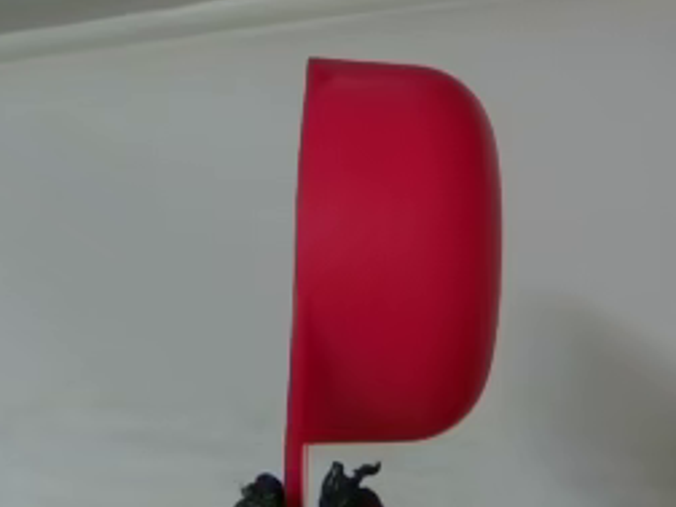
The longest side of the scoop is approximately 4.6 cm.
The scoop measures 2.3 cm across.
From where the picture was taken, the scoop is about 9.7 cm away.
